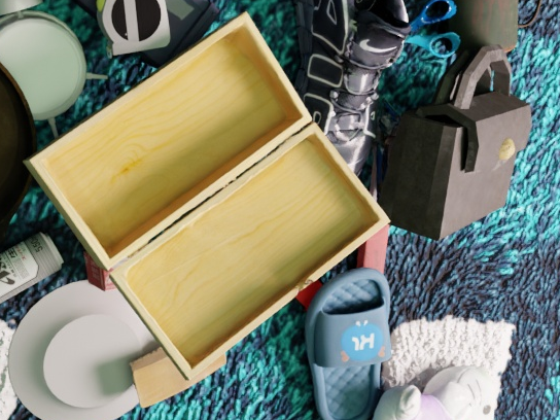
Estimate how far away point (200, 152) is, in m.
0.84
